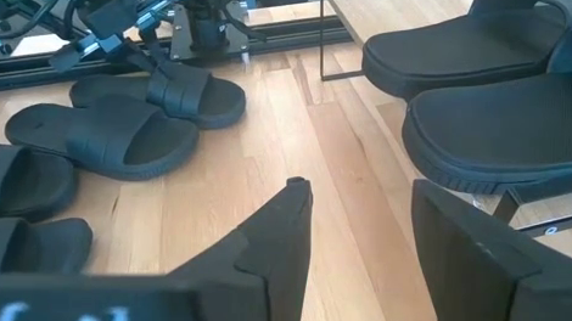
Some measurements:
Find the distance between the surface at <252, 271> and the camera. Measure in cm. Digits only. 6.2
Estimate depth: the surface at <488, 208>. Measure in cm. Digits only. 21.6
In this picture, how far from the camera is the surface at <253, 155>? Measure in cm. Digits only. 49.5
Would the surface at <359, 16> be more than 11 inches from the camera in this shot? yes
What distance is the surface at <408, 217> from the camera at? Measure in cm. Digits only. 40.5
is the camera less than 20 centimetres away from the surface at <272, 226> yes
